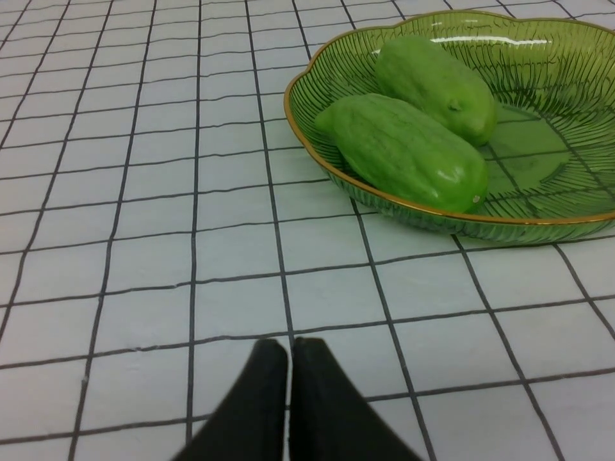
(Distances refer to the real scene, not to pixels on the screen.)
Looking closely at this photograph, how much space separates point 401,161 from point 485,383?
118mm

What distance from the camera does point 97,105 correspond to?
0.452m

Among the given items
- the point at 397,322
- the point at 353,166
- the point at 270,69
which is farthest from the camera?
the point at 270,69

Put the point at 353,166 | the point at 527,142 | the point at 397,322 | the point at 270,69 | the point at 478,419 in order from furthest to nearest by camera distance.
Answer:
the point at 270,69 → the point at 527,142 → the point at 353,166 → the point at 397,322 → the point at 478,419

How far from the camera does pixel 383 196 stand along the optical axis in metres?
0.292

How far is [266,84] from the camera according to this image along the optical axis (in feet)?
1.527

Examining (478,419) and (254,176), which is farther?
(254,176)

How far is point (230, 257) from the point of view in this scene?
12.48 inches

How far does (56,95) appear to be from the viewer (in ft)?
1.532

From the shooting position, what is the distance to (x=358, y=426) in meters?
0.082

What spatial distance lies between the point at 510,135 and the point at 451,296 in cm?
15.2

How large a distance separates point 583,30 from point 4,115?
435 millimetres

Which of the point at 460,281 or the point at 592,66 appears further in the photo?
the point at 592,66

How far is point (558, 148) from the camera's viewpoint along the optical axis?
379 mm

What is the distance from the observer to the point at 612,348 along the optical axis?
0.266 meters

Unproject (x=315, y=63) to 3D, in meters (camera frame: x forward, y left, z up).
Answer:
(0.406, -0.005, 0.117)

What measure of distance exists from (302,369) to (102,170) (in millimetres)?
321

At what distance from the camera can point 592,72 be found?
0.417 m

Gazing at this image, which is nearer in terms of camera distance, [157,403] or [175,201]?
[157,403]

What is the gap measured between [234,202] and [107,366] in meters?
0.129

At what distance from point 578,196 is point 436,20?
180mm

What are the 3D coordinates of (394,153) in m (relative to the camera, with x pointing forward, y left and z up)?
(0.312, -0.046, 0.041)

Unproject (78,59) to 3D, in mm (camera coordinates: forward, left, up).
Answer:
(515, 206, 154)
